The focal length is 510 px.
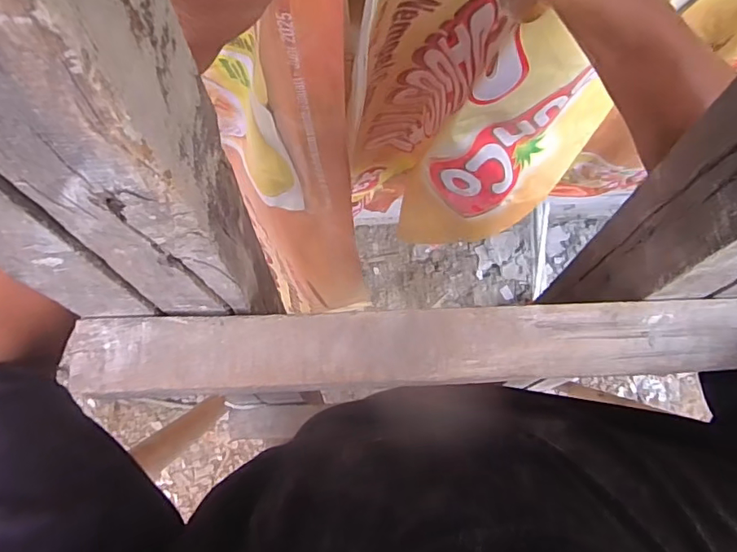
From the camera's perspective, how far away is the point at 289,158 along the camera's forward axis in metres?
0.553

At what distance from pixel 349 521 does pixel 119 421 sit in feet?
7.717

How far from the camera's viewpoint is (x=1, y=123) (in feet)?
0.424

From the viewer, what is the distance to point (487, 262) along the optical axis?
2.313m

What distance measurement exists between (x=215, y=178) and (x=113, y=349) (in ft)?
0.384

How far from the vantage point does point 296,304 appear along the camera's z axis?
1.213m

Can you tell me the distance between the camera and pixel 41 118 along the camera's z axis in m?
0.128

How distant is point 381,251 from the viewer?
233.1 centimetres

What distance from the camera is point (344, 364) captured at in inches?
10.74

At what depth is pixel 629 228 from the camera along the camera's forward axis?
29.6cm

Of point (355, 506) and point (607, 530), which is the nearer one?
point (607, 530)

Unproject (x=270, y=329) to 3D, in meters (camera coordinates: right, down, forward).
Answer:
(-0.053, 0.029, 0.279)

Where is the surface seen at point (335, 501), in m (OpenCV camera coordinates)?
(-0.016, 0.114, 0.258)

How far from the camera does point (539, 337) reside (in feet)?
0.906

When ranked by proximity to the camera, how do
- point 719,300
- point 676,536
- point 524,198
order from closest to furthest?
point 676,536, point 719,300, point 524,198

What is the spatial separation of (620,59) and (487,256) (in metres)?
2.059

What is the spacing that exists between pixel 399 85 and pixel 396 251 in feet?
5.149

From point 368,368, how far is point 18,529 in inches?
6.68

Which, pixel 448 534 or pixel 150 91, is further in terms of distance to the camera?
pixel 448 534

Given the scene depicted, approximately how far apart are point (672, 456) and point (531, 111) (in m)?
0.337

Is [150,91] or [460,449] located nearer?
[150,91]

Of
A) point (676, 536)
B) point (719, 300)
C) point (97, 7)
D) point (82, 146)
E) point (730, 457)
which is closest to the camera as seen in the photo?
point (97, 7)

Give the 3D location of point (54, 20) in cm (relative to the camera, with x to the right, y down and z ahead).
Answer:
(-6.3, -5.1, 10.4)
